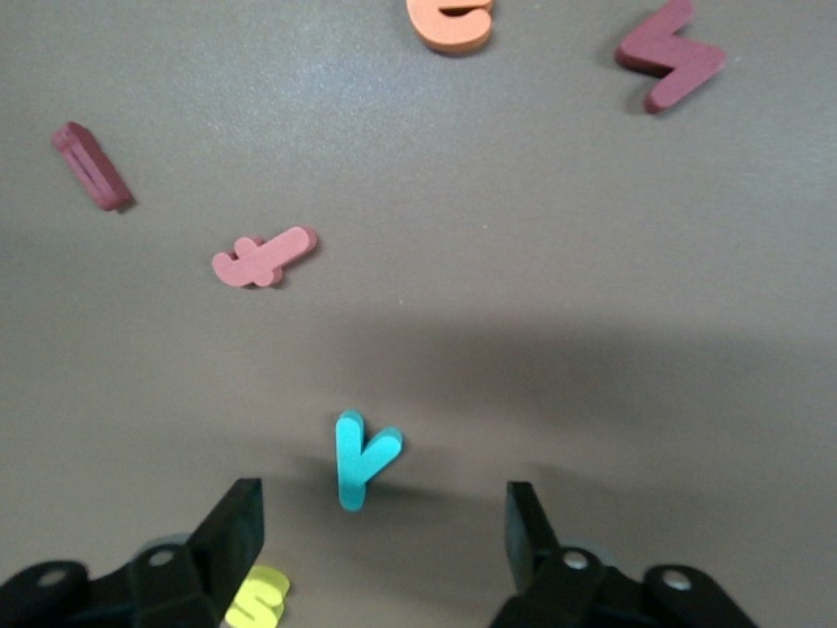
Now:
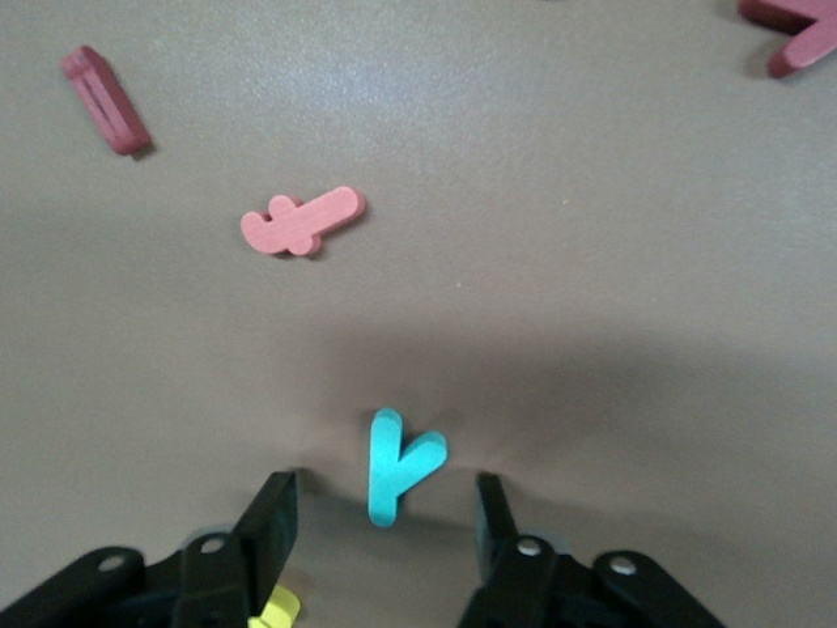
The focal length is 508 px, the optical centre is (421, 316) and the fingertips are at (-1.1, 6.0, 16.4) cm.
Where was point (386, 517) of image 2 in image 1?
[355, 501]
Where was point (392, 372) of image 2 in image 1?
[352, 378]
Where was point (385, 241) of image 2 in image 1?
[336, 268]
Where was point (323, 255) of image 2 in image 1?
[285, 284]
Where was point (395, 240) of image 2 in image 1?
[345, 267]
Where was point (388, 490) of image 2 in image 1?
[355, 478]
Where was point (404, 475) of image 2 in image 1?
[368, 465]
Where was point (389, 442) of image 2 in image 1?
[351, 440]
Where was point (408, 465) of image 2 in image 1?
[370, 456]
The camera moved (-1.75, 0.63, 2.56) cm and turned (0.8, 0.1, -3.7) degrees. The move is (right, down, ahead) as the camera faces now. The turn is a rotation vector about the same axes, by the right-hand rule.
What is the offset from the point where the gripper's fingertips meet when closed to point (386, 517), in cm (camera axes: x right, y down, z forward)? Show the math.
In image 1: (355, 501)
Lens distortion: small
With the camera's turn undone = (355, 501) rotated by (-0.8, -0.1, 3.7) degrees = (342, 504)
Shift in x = 342 - 386 = -44 px
Pixels from centre = 342 - 421 = -79 px
Depth = (focal length · move right - pixels from centre · move ahead) / shift = (508 · (-1.75) - (-79) · 2.56) / (-44) = (-889 - (-202.24)) / (-44) = -686.76 / (-44) = 15.6 cm
Right of the camera = (x - centre x) · depth / focal length = (386 - 421) · 15.6 / 508 = -1.1 cm
Down from the camera = (y - centre y) · depth / focal length = (517 - 316) · 15.6 / 508 = 6.2 cm
Offset = (right, down, depth) - fingertips = (-1.1, 6.2, 15.6) - (-1.1, 6.0, 16.4) = (0.0, 0.2, -0.8) cm
If I closed now, would that point be between the fingertips? yes
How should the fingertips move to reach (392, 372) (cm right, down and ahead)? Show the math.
In image 1: (352, 378)
Lens distortion: small
With the camera's turn undone = (352, 378) rotated by (-0.8, -0.1, 3.7) degrees = (347, 381)
Shift in x = 347 - 392 = -45 px
Pixels from centre = 347 - 421 = -74 px
Depth = (focal length · move right - pixels from centre · move ahead) / shift = (508 · (-1.75) - (-74) · 2.56) / (-45) = (-889 - (-189.44)) / (-45) = -699.56 / (-45) = 15.5 cm
Right of the camera = (x - centre x) · depth / focal length = (392 - 421) · 15.5 / 508 = -0.9 cm
Down from the camera = (y - centre y) · depth / focal length = (372 - 316) · 15.5 / 508 = 1.7 cm
Offset = (right, down, depth) - fingertips = (-0.9, 1.7, 15.5) - (-1.1, 6.0, 16.4) = (0.2, -4.3, -0.9) cm
If I closed now, would that point be between the fingertips? no
